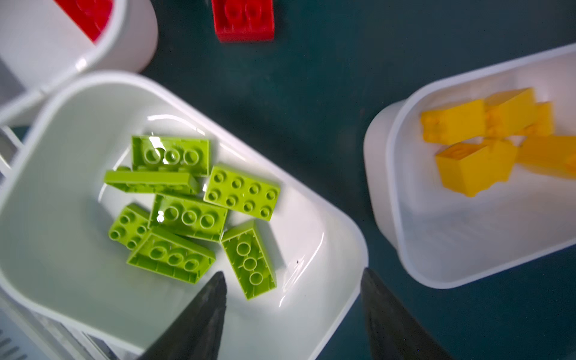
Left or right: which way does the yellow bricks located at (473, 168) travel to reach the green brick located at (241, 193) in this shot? left
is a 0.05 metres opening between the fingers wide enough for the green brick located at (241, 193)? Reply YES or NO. YES.
